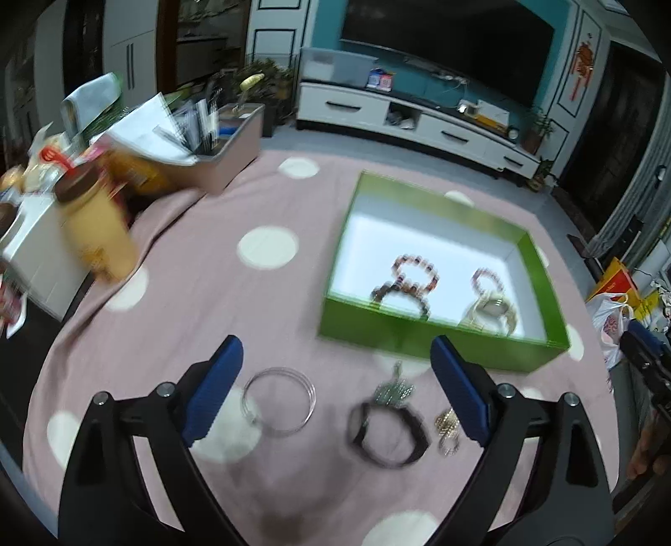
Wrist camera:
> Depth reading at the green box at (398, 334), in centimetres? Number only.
21.1
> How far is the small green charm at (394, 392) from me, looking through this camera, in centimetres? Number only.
20.4
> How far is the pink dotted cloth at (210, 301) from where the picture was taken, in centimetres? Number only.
24.6
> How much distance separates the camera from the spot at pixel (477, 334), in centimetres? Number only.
18.8
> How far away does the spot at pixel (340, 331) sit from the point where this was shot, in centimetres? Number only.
22.7
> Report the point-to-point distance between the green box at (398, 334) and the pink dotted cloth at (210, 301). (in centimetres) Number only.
18.9
